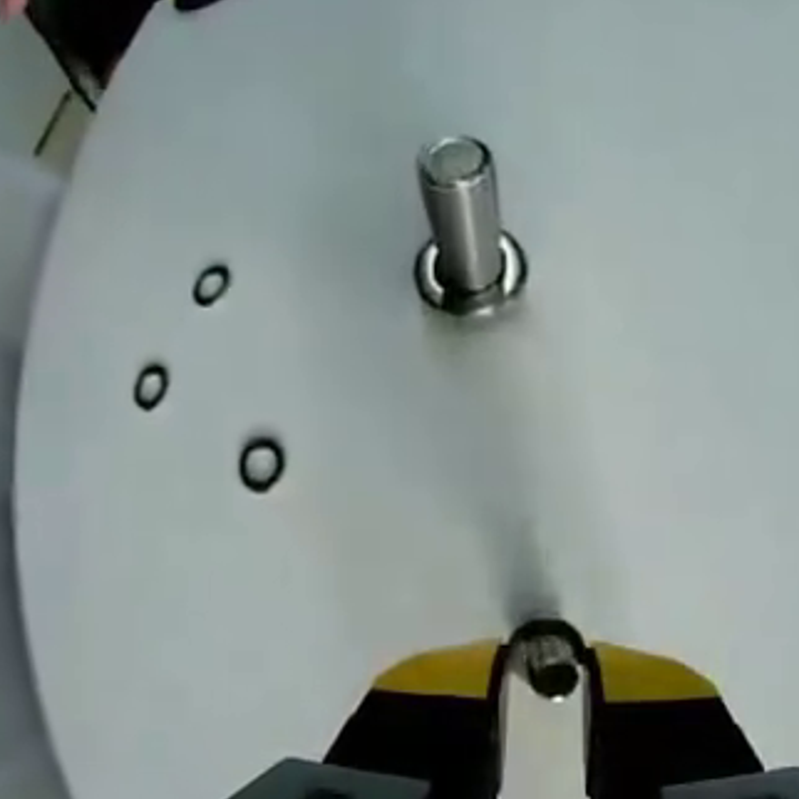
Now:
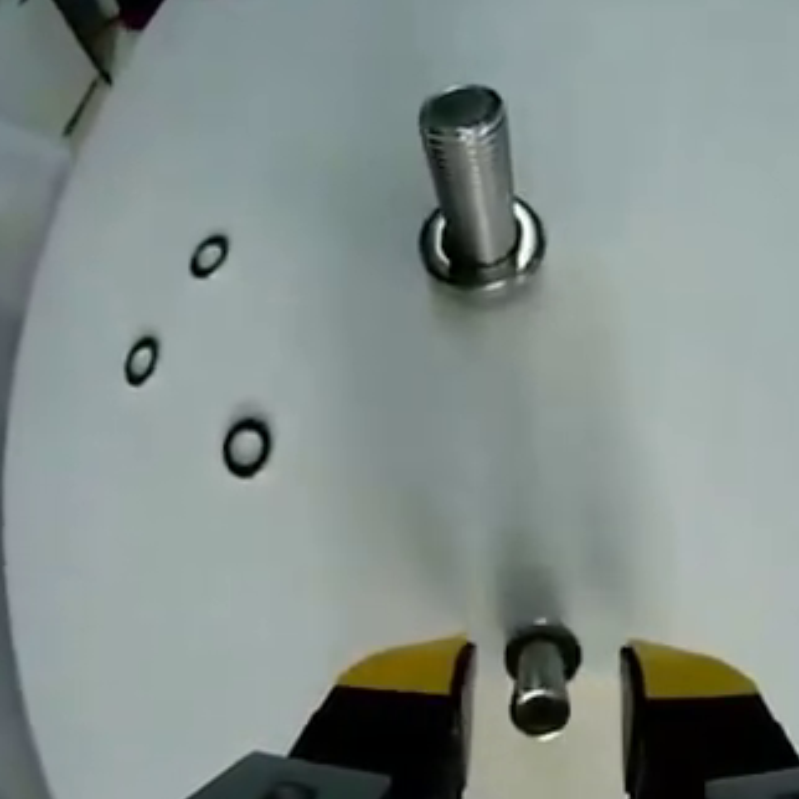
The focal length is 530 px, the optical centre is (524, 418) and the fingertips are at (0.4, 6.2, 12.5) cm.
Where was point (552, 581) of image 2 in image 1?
[545, 585]
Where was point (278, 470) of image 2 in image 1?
[291, 487]
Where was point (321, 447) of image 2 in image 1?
[330, 465]
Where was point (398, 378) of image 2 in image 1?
[398, 399]
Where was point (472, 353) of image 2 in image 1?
[465, 373]
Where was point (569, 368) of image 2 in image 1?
[554, 385]
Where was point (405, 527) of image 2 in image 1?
[411, 539]
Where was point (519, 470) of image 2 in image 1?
[512, 483]
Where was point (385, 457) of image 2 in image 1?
[390, 473]
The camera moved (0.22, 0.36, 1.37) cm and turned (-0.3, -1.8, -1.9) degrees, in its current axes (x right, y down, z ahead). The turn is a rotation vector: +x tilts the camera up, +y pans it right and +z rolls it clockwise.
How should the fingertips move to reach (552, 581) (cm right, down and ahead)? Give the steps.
Match in image 1: (545, 585)
Lens distortion: small
With the camera's turn undone = (545, 585) rotated by (0.3, 1.8, 1.9) degrees = (556, 583)
Disparity in x = 556 - 552 = 4 px, too small to triangulate
Depth by eye ≈ 13.2 cm
Right of the camera = (x - centre x) · depth / focal length = (552 - 524) · 13.2 / 530 = 0.7 cm
Down from the camera = (y - centre y) · depth / focal length = (581 - 418) · 13.2 / 530 = 4.1 cm
Offset = (right, down, depth) - fingertips = (0.7, 4.1, 13.2) - (0.4, 6.2, 12.5) = (0.3, -2.1, 0.7) cm
Is that point where the fingertips would close? no
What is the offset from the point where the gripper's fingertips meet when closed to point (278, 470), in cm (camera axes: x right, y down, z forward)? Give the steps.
Match in image 1: (291, 487)
Lens distortion: large, but it has little effect on this depth
With the camera's turn undone = (291, 487) rotated by (0.3, 1.8, 1.9) degrees = (309, 476)
Disparity in x = 309 - 278 = 31 px
Pixels from centre = 309 - 524 = -215 px
Depth = (focal length · move right - pixels from centre · move ahead) / disparity = (530 · 0.22 - (-215) · 1.37) / 31 = (116.6 - (-294.55)) / 31 = 411.15 / 31 = 13.3 cm
Right of the camera ≈ -6.7 cm
Down from the camera ≈ 1.4 cm
Offset = (right, down, depth) - fingertips = (-6.7, 1.4, 13.3) - (0.4, 6.2, 12.5) = (-7.1, -4.8, 0.8) cm
Is that point where the fingertips would close? no
